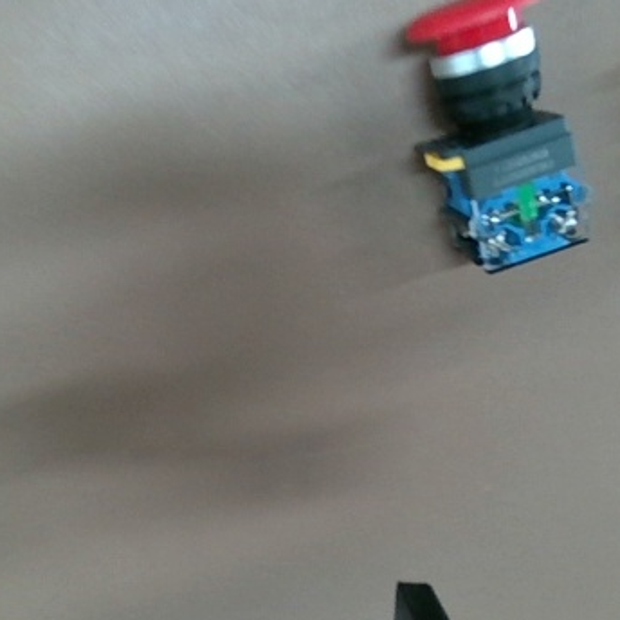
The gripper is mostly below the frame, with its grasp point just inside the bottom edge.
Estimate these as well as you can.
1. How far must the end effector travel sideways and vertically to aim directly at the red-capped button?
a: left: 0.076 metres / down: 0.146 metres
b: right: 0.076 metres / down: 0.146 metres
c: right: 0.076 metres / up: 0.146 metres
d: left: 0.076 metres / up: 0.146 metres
c: right: 0.076 metres / up: 0.146 metres
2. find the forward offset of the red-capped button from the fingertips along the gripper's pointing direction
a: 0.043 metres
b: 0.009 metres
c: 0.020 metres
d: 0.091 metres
a: 0.043 metres
